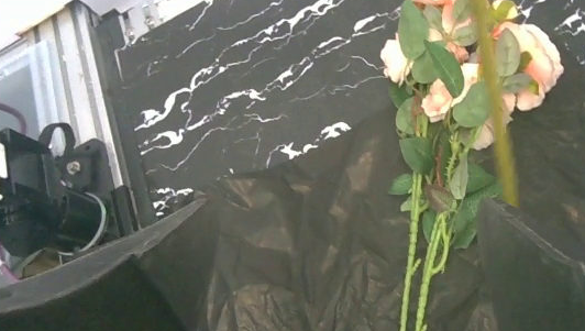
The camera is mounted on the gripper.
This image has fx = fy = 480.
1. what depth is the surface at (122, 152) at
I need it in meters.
0.56 m
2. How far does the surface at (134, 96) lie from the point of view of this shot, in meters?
0.58 m
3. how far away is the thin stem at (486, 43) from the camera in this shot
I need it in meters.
0.37 m
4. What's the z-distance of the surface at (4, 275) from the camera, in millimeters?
553 mm
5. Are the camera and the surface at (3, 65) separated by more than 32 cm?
Yep
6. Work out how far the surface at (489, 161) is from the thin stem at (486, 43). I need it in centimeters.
10 cm
